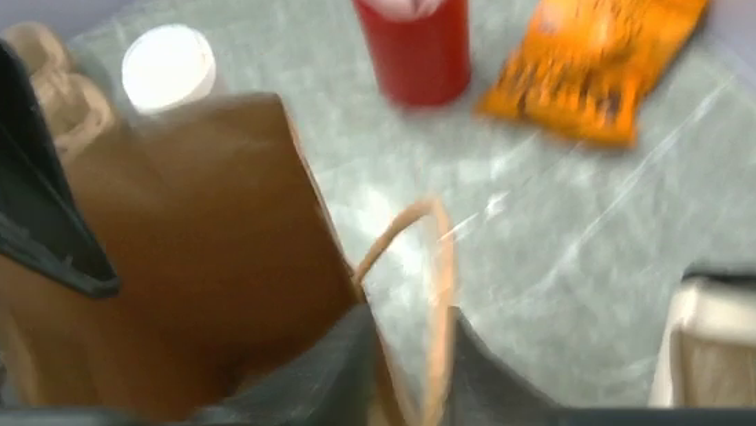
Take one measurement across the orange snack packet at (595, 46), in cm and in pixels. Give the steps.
Real size ≈ 15.6 cm
Opposite edges: (536, 11), (655, 82)
Size in pixels = sqrt((655 - 536)^2 + (82 - 11)^2) = 139 px
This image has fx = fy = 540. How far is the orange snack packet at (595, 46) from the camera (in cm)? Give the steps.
Distance from the camera = focal length * real size / size in pixels = 540 * 15.6 / 139 = 60.6 cm
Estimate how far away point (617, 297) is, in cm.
50.9
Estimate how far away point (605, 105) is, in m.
0.537
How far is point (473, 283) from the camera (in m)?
0.530
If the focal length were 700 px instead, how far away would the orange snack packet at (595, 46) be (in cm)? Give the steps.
Distance from the camera = focal length * real size / size in pixels = 700 * 15.6 / 139 = 78.6 cm
